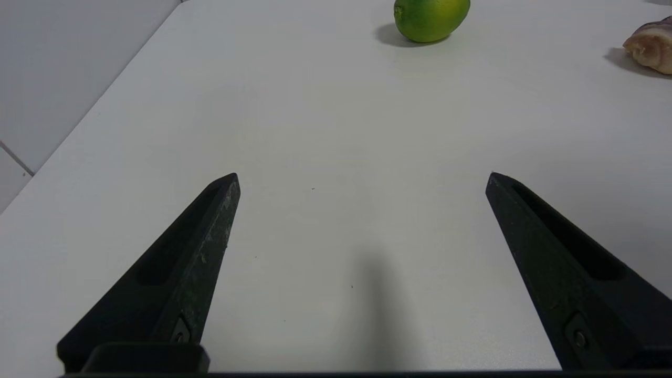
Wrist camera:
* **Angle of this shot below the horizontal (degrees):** 47
